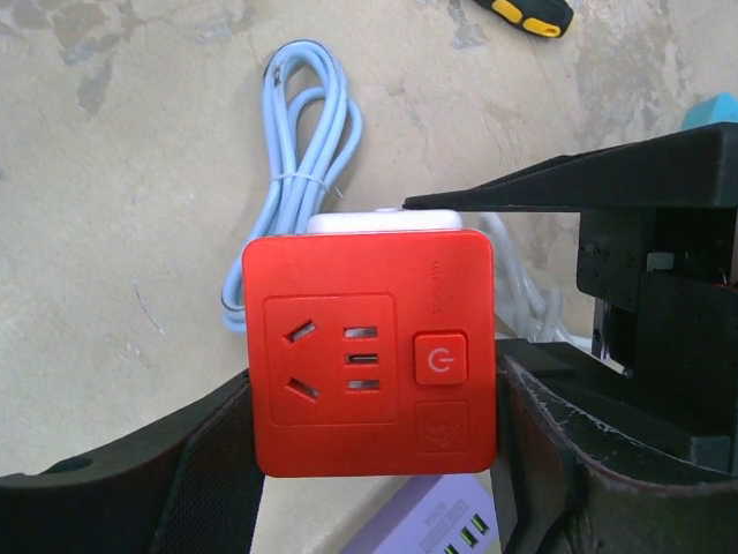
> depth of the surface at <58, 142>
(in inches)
approx. 10.9 inches
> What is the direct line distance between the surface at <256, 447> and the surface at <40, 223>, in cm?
approx. 21.5 centimeters
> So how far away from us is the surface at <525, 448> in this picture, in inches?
approx. 4.3 inches
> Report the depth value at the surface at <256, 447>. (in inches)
approx. 4.8 inches
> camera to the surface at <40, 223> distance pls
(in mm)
approx. 268 millimeters
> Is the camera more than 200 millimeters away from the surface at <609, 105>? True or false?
true
